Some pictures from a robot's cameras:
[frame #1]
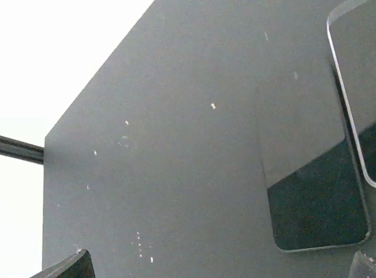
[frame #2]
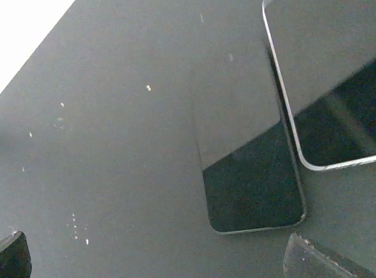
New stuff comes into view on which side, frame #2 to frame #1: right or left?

Left

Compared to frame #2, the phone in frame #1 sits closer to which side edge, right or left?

Right

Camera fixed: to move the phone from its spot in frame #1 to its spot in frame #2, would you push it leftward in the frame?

Yes

